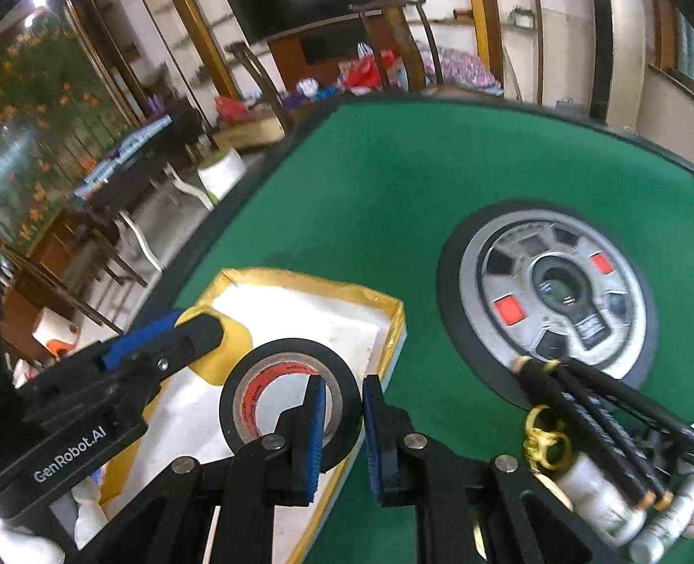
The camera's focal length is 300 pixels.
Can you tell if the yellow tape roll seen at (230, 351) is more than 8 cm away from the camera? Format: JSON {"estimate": true}
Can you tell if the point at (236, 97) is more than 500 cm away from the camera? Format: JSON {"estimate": false}
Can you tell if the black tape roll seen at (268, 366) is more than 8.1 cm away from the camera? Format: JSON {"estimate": true}
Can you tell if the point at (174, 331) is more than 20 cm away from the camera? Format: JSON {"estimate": false}
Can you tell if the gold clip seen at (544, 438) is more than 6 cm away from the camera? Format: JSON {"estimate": true}
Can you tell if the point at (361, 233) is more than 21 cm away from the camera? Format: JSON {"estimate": true}
